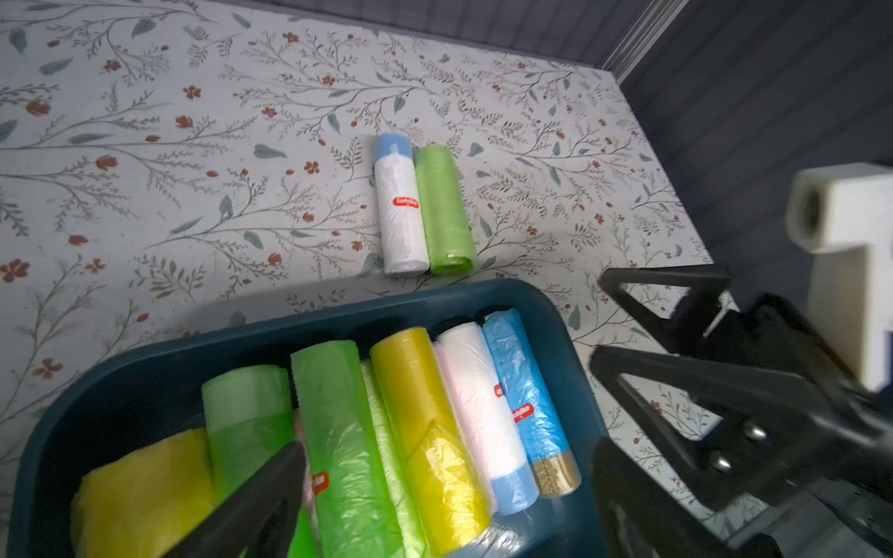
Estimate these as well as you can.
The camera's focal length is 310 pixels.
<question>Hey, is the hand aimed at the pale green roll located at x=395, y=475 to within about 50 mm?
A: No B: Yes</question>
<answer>A</answer>
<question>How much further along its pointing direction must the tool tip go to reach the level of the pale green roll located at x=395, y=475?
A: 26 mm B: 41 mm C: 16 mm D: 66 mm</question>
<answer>D</answer>
